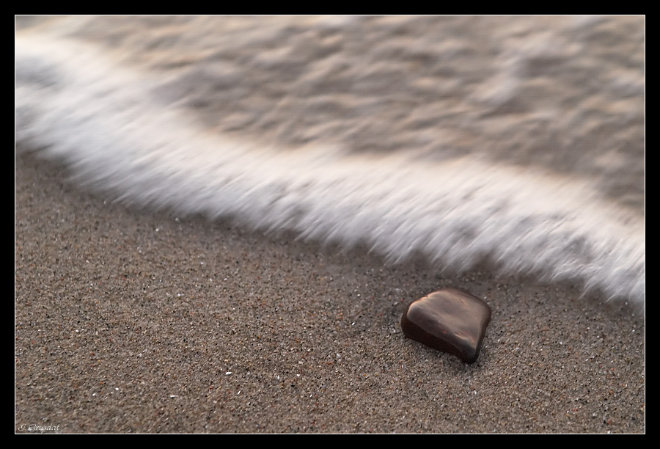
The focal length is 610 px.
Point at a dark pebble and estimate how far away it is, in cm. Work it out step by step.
Pixel: (448, 322)
Opposite edges: (403, 314), (485, 329)
Size in the image = √((485 - 403)² + (329 - 314)²) = 83 px
Physical size ≈ 5.0 cm
Depth = focal length × physical size / size in the image = 610 × 5.0 / 83 = 36.7 cm
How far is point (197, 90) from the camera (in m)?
0.495
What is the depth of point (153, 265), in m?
0.395
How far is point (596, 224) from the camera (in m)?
0.423
